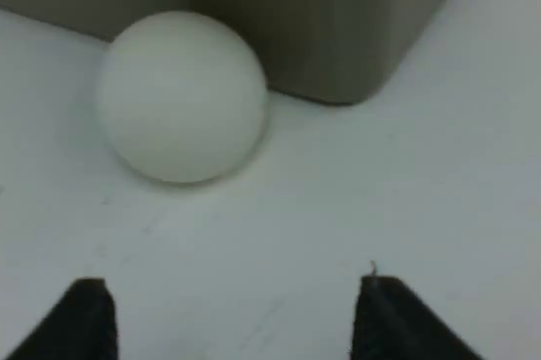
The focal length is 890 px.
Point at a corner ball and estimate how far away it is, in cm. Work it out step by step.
Location: (180, 96)
Edges: (154, 14), (208, 182)
Span in the image = √((208 − 154)² + (182 − 14)²) = 176 px
Actual span ≈ 4.0 cm
Depth = focal length × actual span / span in the image = 890 × 4.0 / 176 = 20.2 cm
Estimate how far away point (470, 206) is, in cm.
18.0
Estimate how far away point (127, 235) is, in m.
0.189
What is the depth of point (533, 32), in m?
0.216
